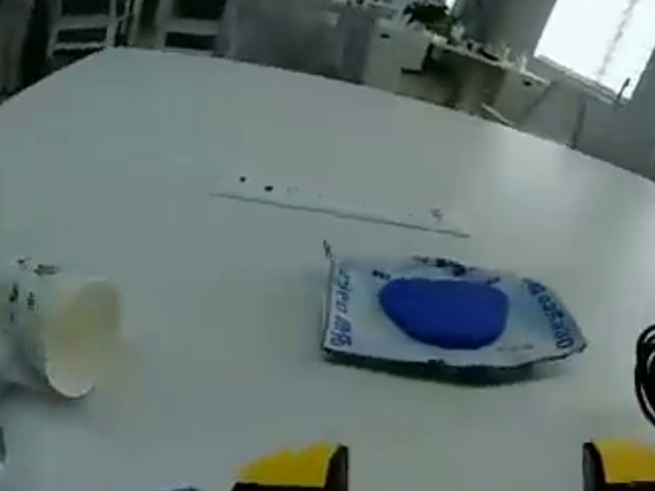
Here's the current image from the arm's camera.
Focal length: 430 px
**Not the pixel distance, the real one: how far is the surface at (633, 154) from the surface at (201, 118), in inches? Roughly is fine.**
56 in

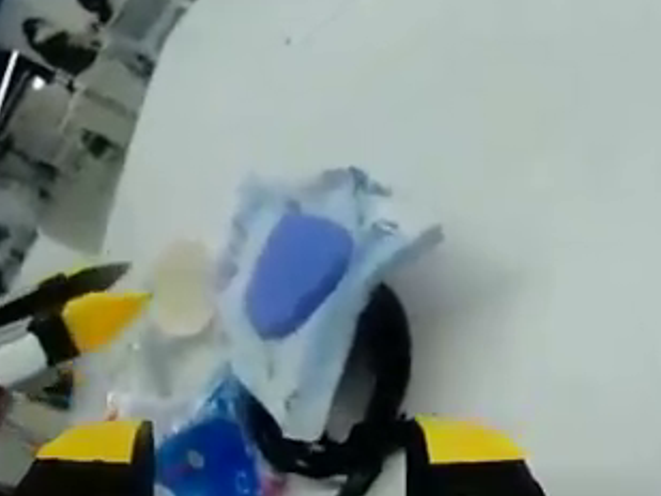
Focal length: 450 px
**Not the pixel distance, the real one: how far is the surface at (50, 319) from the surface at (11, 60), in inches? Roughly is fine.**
210 in

